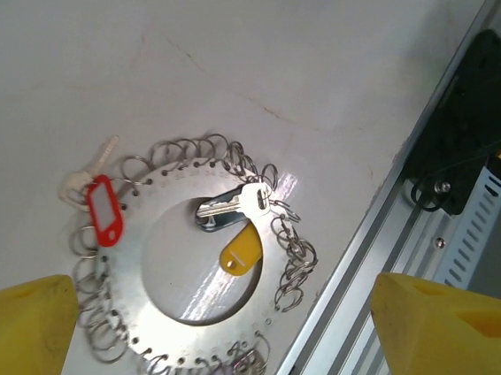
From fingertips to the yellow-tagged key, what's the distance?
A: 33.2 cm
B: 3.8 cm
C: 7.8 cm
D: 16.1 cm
D

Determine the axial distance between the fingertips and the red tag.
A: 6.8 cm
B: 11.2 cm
B

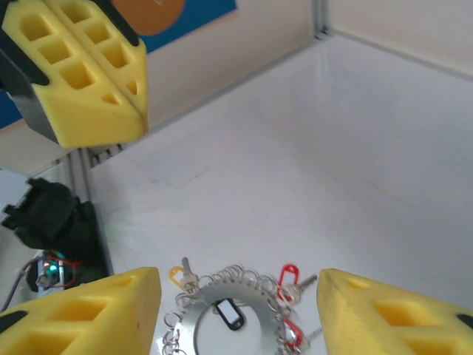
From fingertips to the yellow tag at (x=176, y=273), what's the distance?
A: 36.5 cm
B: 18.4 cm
A

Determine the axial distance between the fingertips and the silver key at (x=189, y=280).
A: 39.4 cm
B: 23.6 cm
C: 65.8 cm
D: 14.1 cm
B

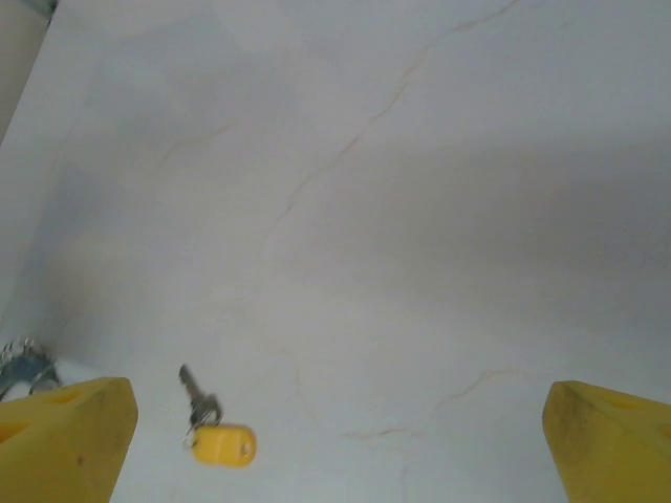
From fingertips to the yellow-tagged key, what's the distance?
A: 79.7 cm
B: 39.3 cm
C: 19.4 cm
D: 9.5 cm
C

